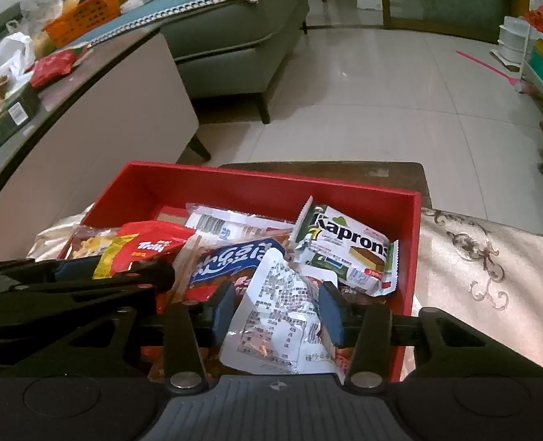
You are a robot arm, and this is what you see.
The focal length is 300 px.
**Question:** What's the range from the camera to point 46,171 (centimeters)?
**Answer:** 35.0 centimeters

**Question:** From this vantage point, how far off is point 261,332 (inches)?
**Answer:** 5.4 inches

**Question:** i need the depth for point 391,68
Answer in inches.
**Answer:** 39.7 inches

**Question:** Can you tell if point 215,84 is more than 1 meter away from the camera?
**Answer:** No

